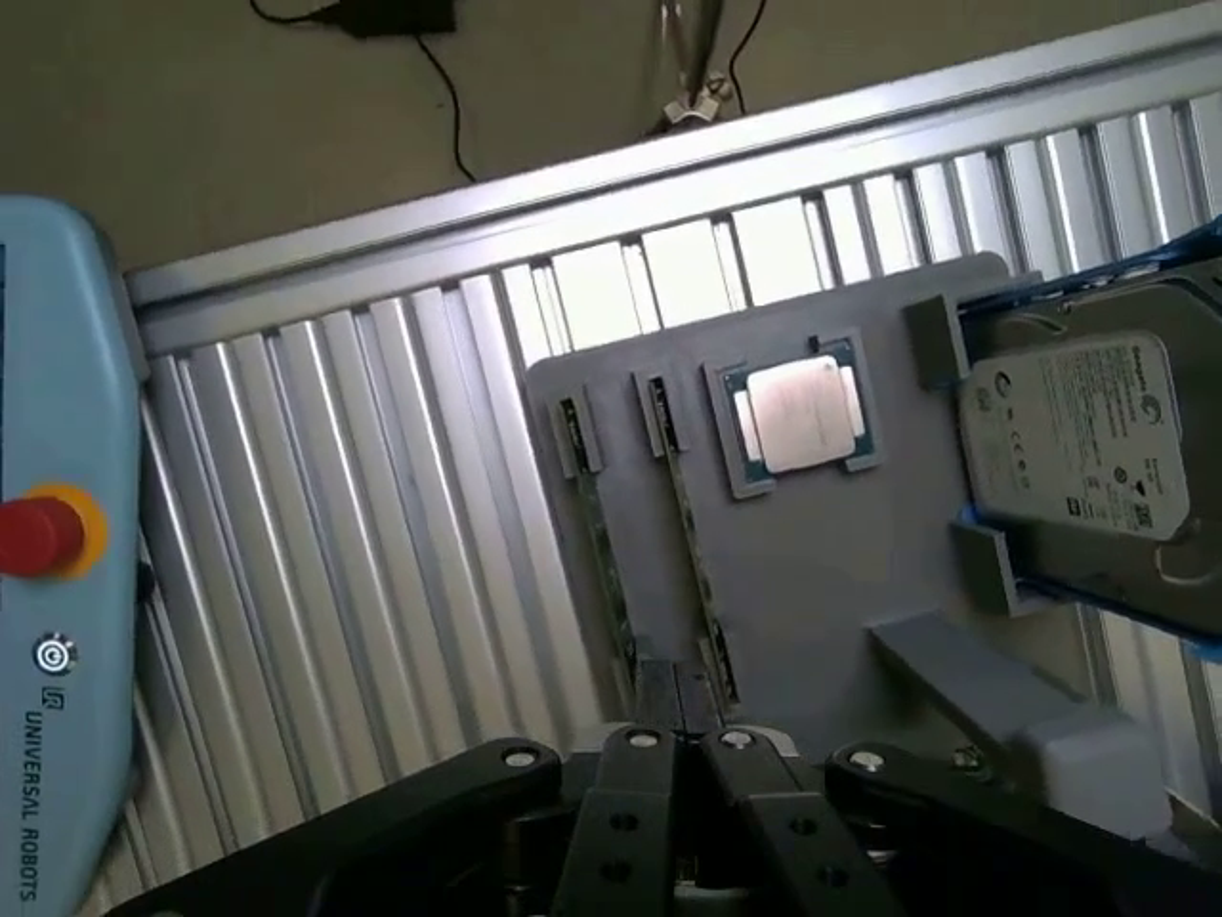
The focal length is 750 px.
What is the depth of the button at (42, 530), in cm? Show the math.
Actual span ≈ 2.8 cm
Edge pixels: (42, 497), (42, 575)
Apparent span = 575 - 497 = 78 px
Depth = focal length × actual span / apparent span = 750 × 2.8 / 78 = 26.9 cm
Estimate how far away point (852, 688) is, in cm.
32.3
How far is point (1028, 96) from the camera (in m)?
0.32
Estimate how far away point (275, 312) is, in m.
0.32
